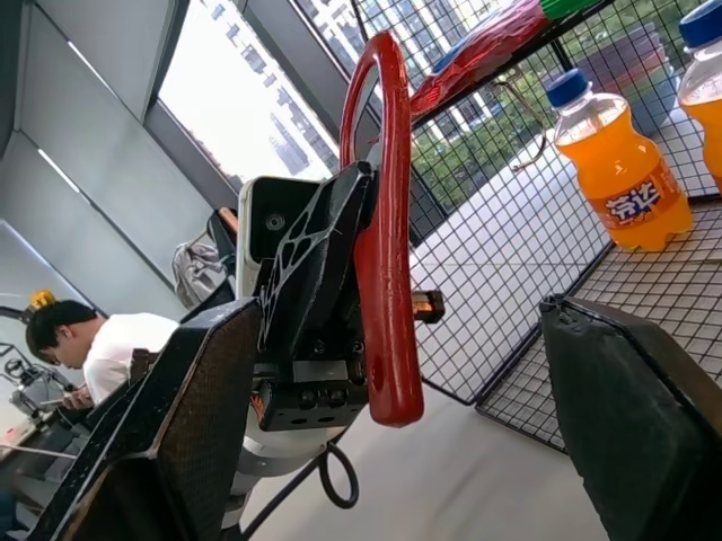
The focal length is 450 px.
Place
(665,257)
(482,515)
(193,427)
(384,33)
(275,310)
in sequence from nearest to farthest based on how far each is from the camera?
(193,427) < (384,33) < (275,310) < (482,515) < (665,257)

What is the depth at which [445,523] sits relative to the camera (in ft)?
0.891

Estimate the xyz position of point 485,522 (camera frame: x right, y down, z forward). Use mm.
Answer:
(73, 146, 254)

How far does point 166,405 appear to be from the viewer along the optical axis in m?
0.061

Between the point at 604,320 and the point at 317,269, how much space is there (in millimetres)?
63

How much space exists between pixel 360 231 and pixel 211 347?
0.043 metres

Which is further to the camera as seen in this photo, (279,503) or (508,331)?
(508,331)

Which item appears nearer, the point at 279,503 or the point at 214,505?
the point at 214,505

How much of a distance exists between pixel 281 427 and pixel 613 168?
29.6 centimetres

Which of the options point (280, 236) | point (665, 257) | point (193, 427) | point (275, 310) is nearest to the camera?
point (193, 427)

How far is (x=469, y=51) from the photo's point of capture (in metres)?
0.211

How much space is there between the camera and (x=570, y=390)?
0.085m

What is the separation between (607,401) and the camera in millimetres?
73

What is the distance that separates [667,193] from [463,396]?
0.213m

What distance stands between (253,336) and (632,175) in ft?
1.053

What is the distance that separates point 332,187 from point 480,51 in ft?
0.439

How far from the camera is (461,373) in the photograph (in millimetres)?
379

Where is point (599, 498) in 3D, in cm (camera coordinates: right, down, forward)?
(4.2, 4.0, 7.7)

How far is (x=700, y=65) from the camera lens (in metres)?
0.256

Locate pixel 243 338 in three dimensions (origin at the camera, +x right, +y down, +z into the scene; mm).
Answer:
(-23, 14, 90)

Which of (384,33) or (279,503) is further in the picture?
(279,503)

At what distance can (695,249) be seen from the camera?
31.5cm

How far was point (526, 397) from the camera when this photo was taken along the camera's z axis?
0.311m
